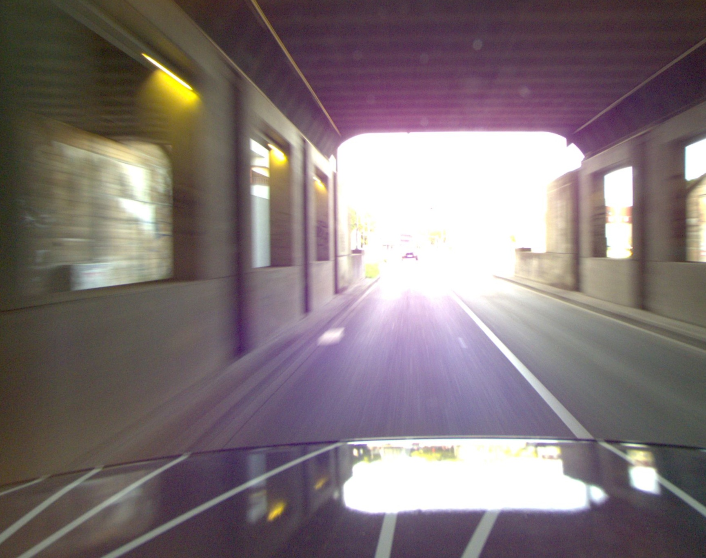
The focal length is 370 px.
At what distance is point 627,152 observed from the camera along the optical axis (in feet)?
24.0

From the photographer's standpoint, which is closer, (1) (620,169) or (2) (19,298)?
(2) (19,298)

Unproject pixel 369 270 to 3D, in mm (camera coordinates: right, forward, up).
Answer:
(1035, 20807, 529)

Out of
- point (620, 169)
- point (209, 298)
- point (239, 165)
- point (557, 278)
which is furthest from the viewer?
point (557, 278)

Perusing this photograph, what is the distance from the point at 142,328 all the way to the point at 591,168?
10.4 meters

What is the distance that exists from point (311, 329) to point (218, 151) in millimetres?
3871

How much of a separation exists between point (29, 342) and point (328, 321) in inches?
237

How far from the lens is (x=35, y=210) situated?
8.45ft

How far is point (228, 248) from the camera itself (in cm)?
519

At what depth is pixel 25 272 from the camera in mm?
2529

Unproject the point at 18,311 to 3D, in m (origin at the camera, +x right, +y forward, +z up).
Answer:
(-1.89, 2.50, -0.17)

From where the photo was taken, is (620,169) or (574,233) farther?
(574,233)

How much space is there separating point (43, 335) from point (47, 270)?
0.40 meters

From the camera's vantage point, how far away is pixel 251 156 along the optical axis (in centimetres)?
544

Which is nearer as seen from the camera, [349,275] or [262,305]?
[262,305]

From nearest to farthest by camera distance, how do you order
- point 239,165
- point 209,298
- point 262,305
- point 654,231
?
point 209,298 < point 239,165 < point 262,305 < point 654,231

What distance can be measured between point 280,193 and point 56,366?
16.6ft

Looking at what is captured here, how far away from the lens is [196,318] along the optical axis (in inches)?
169

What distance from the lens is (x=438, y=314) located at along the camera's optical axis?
8.85 m

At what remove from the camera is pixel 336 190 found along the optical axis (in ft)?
37.6

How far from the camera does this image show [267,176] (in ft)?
24.0

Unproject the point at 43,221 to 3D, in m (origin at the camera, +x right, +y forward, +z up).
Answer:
(-1.88, 2.61, 0.37)

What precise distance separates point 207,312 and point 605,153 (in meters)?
9.46
